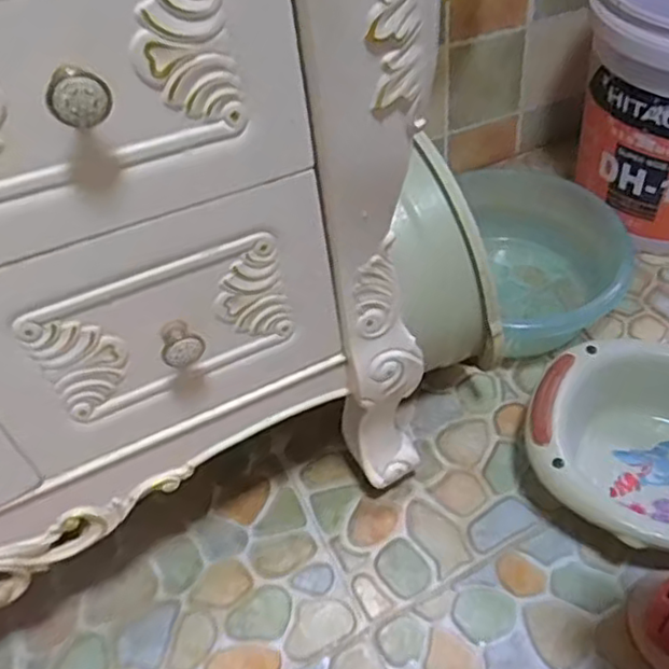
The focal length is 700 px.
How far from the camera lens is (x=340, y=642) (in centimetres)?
71.9

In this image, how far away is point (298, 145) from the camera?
1.516 feet

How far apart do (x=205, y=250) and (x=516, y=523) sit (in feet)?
1.594

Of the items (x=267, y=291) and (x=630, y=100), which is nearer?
(x=267, y=291)

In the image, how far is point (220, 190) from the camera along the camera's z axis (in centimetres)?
47.0

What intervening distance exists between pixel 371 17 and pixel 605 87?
0.673m

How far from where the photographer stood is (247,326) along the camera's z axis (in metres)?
0.566

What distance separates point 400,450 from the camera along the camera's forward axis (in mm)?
783

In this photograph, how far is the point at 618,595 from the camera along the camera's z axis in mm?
704

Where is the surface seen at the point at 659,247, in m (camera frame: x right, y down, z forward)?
(0.517, -0.139, 1.034)

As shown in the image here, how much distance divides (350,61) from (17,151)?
186 mm

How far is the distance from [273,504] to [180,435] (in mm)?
252

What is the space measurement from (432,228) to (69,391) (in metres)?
0.356

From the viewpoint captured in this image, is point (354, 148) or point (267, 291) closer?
point (354, 148)

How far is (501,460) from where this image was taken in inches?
33.23

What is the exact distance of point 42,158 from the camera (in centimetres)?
40.9

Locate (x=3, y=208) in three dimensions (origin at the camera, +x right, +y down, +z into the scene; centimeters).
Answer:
(-17.9, -7.1, 42.3)

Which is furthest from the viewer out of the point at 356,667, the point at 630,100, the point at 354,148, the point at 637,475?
the point at 630,100

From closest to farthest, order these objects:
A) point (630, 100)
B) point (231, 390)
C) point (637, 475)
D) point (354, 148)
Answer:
1. point (354, 148)
2. point (231, 390)
3. point (637, 475)
4. point (630, 100)

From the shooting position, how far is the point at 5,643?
0.761 meters

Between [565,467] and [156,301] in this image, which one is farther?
[565,467]

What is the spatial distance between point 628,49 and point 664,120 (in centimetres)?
11.1

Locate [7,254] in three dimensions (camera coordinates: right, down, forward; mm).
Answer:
(-186, -48, 443)
